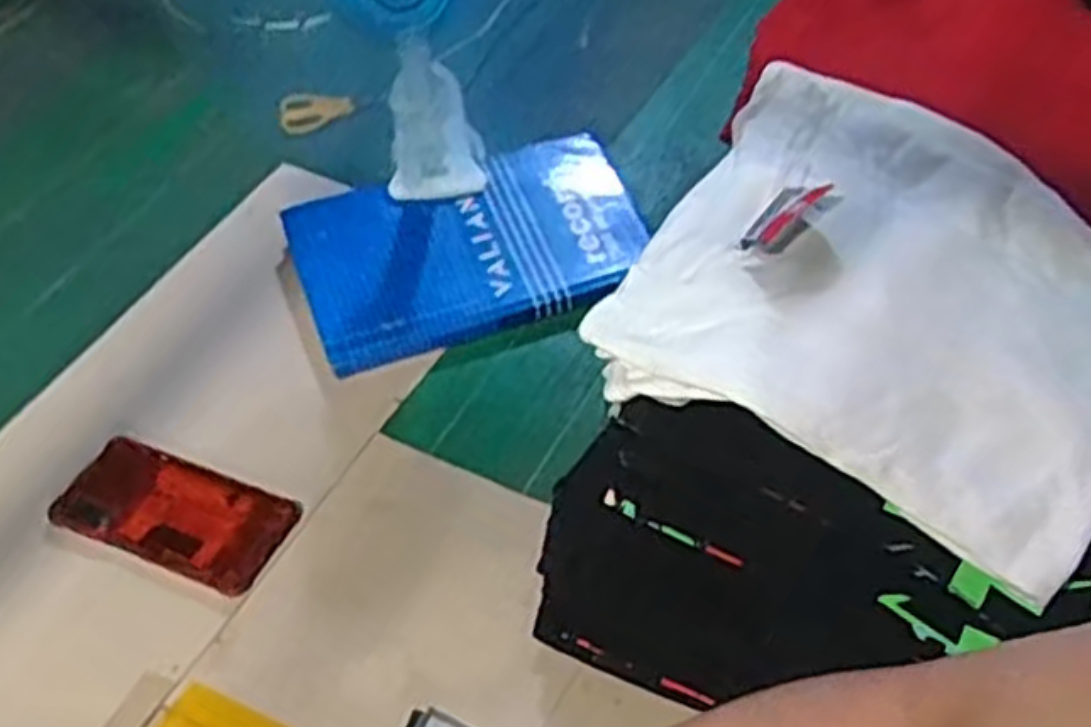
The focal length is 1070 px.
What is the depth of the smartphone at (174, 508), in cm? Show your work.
Edge pixels: (77, 474), (274, 555)
Physical span parallel to the image plane: about 15.0 cm
Apparent span = sqrt((274 - 77)^2 + (555 - 474)^2) = 213 px
Distance = focal length * physical span / apparent span = 1070 * 15.0 / 213 = 75.4 cm
